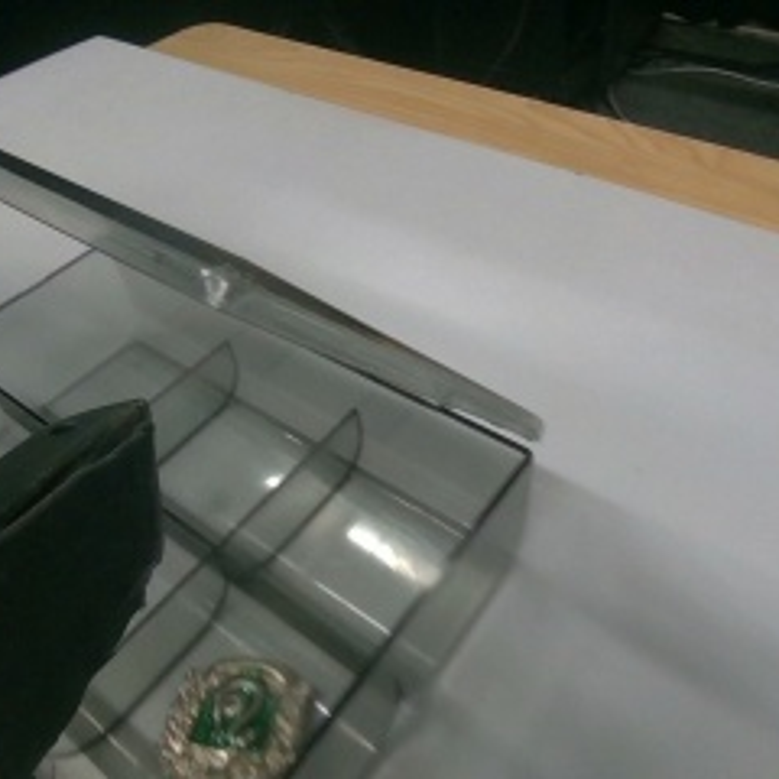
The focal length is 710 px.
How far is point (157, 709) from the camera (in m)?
0.185
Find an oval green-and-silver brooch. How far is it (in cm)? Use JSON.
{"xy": [241, 705], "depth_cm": 17.6}
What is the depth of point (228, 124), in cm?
41.1
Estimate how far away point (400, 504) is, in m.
0.223
